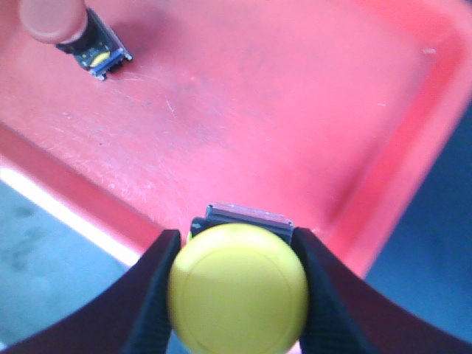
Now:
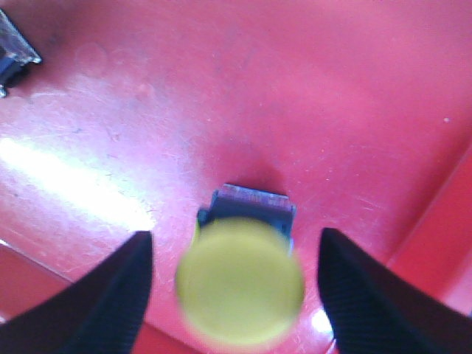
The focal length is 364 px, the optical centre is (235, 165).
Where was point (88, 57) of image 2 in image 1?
[161, 58]
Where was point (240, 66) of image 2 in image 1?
[256, 67]
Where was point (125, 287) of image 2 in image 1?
on the gripper
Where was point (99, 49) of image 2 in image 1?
[168, 53]
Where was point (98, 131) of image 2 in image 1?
[161, 104]
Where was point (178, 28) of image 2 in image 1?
[218, 43]
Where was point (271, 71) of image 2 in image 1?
[275, 71]
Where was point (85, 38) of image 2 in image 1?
[160, 47]
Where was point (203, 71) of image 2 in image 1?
[232, 69]
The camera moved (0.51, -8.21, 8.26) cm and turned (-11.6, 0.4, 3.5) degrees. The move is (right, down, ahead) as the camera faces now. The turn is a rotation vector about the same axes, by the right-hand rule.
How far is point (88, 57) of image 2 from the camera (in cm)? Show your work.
Match in image 1: (161, 58)
Lens distortion: small
Without the rotation = (161, 58) rotated by (11.6, -0.4, -3.5) degrees = (143, -23)
Disparity in y = -23 − 57 = -80 px
Pixels from centre = -23 − 165 = -188 px
Depth = (focal length × move down − pixels from centre × move ahead) / disparity = (364 × (-8.21) − (-188) × 8.26) / (-80) = (-2988.44 − (-1552.88)) / (-80) = -1435.56 / (-80) = 17.9 cm
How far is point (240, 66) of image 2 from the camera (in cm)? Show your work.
Match in image 1: (256, 67)
Lens distortion: small
Without the rotation = (256, 67) rotated by (11.6, -0.4, -3.5) degrees = (246, -19)
Disparity in y = -19 − 66 = -85 px
Pixels from centre = -19 − 165 = -184 px
Depth = (focal length × move down − pixels from centre × move ahead) / disparity = (364 × (-8.21) − (-184) × 8.26) / (-85) = (-2988.44 − (-1519.84)) / (-85) = -1468.6 / (-85) = 17.3 cm
